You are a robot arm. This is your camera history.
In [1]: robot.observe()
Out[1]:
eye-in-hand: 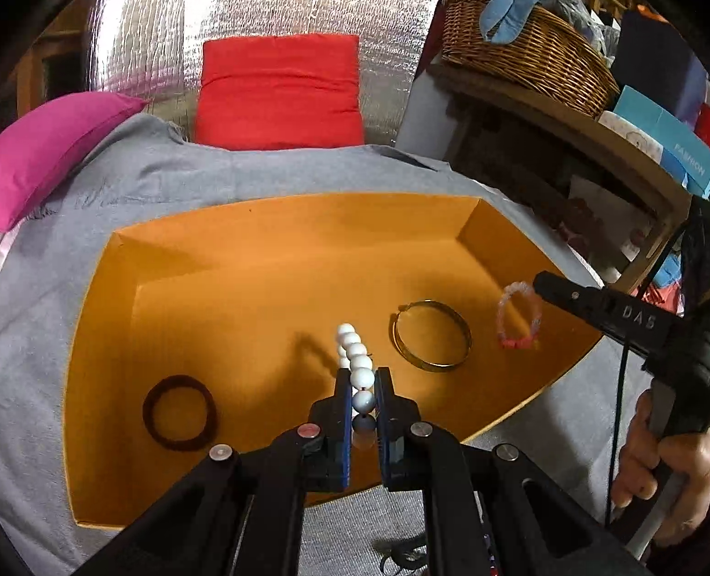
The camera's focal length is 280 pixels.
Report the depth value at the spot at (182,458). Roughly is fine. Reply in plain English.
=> 11 centimeters or so.
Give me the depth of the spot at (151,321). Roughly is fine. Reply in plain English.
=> The spot at (151,321) sits about 18 centimeters away.
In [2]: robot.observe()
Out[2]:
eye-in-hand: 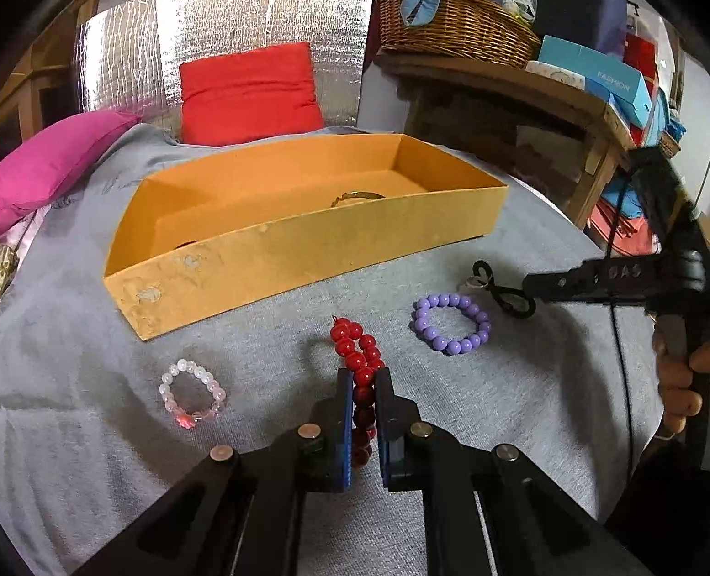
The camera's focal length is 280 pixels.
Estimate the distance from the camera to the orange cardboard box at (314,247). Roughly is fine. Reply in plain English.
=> Around 19 centimeters.
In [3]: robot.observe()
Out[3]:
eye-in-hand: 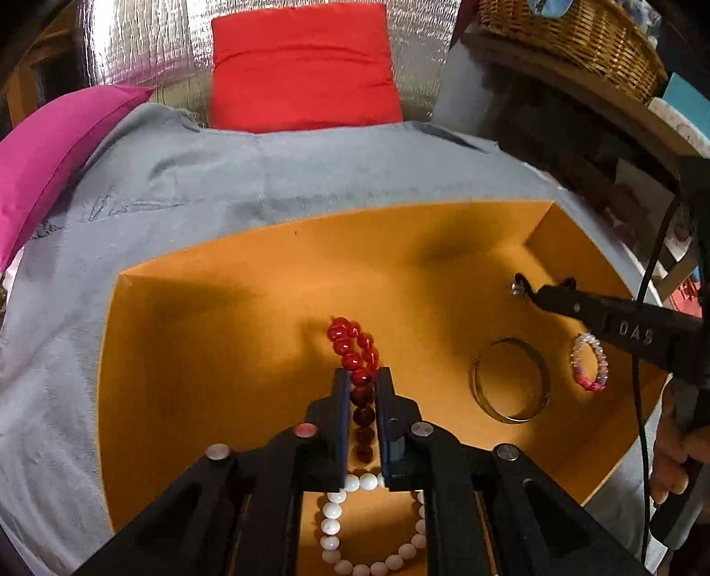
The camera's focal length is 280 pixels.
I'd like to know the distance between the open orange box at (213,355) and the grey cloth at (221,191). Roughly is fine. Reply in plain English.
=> My estimate is 19 centimeters.
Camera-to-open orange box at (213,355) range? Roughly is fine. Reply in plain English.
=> Close to 16 centimeters.
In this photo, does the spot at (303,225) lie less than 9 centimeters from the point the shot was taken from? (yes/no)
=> no
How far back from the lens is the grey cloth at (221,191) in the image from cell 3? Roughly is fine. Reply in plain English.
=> Its depth is about 27 centimeters.
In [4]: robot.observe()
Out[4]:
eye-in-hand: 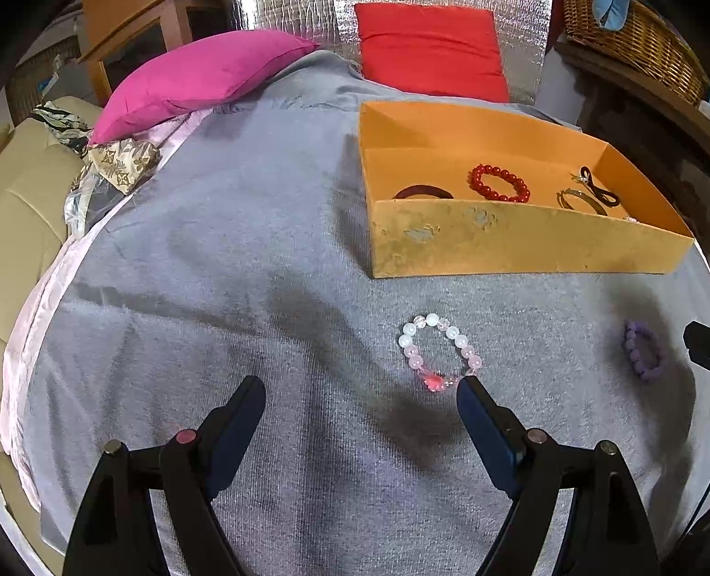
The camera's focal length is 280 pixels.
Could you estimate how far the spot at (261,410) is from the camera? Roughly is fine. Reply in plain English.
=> 10 centimeters or so.
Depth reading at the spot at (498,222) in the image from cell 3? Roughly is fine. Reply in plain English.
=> The depth is 21 centimeters.
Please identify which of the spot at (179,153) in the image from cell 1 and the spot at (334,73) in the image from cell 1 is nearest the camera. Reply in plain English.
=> The spot at (179,153) in the image from cell 1 is closer.
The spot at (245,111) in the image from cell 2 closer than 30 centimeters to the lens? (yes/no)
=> no
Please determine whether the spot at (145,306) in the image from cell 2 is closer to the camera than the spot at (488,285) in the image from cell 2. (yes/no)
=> yes
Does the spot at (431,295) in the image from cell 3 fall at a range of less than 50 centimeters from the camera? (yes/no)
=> yes
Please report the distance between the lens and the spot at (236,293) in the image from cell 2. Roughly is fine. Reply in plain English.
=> 18 centimeters or so.
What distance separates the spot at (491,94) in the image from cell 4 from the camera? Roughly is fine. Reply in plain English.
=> About 53 centimeters.
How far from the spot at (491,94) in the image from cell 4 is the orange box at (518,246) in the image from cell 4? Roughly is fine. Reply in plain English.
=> Straight line: 65 centimeters.
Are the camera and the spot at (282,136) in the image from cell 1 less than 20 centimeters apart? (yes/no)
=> no
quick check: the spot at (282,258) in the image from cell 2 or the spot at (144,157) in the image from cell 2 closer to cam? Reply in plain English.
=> That would be the spot at (282,258) in the image from cell 2.
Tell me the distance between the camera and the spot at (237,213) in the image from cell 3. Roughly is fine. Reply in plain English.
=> The camera is 25 centimeters from the spot at (237,213) in the image from cell 3.
